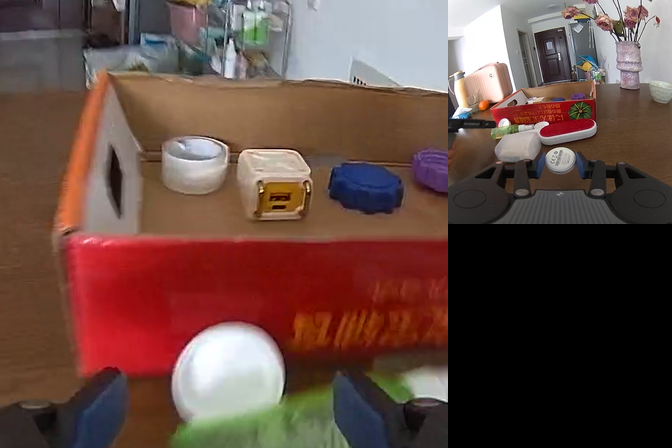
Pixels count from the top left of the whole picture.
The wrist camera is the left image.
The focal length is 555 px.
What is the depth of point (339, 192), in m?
0.371
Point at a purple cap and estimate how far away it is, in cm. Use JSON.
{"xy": [444, 172], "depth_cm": 38.9}
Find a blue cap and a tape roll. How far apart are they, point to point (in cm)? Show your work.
Blue cap: pixel (365, 186), depth ≈ 36.4 cm
Tape roll: pixel (195, 164), depth ≈ 35.5 cm
Offset in the image plane ≈ 11.4 cm
Depth offset = 36.4 − 35.5 = 0.9 cm
Straight-line distance = √(offset in the image plane² + depth offset²) = √(11.4² + 0.9²) = 11.4 cm
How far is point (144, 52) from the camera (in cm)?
261.1
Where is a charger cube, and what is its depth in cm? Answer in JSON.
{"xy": [274, 184], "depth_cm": 33.3}
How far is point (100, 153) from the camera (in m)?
0.271
